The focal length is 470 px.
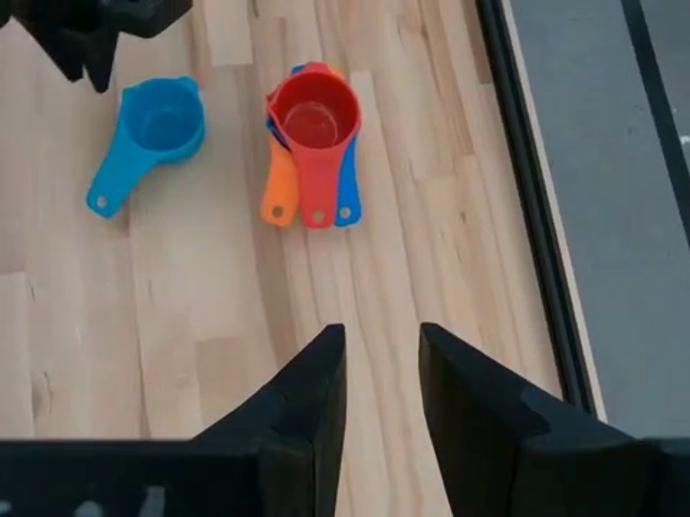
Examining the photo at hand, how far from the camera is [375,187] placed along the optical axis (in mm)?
467

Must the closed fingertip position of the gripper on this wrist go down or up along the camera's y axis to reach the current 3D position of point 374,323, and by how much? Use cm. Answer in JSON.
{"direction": "down", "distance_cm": 4.3}

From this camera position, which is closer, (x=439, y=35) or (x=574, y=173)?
(x=439, y=35)

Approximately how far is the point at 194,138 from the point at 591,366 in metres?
0.435

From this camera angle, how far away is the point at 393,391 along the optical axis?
435mm

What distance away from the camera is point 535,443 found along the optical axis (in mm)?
57

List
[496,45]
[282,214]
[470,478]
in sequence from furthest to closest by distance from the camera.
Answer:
[496,45]
[282,214]
[470,478]

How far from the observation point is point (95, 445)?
3.4 cm

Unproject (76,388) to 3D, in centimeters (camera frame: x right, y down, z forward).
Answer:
(-23.4, 11.3, 40.0)

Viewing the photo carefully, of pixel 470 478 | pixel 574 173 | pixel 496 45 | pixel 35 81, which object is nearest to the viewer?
pixel 470 478

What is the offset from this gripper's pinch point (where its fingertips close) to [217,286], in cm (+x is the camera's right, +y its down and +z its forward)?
(-12.8, 0.7, 32.2)

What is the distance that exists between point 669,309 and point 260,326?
146.7cm

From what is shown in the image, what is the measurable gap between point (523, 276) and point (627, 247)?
1.189 meters

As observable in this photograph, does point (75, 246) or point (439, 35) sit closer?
point (75, 246)

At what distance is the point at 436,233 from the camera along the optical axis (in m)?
0.467

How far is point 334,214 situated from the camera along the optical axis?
0.409 metres

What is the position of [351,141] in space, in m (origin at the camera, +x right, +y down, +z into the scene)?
(0.006, -0.103, 0.409)

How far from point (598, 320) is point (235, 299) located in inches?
50.98

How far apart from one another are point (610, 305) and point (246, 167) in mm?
1324

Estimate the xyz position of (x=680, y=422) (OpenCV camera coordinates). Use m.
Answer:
(1.001, 0.491, 1.375)

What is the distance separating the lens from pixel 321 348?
0.089m

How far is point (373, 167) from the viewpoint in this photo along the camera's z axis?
47.0 cm

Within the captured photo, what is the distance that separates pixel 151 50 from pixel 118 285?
236mm

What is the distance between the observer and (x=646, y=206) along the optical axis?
4.820 ft

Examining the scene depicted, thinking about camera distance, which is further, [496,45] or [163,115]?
[496,45]

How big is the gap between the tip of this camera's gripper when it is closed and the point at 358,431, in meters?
0.346

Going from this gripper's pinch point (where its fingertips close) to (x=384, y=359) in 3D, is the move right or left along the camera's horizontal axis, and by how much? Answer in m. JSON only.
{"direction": "right", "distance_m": 0.027}
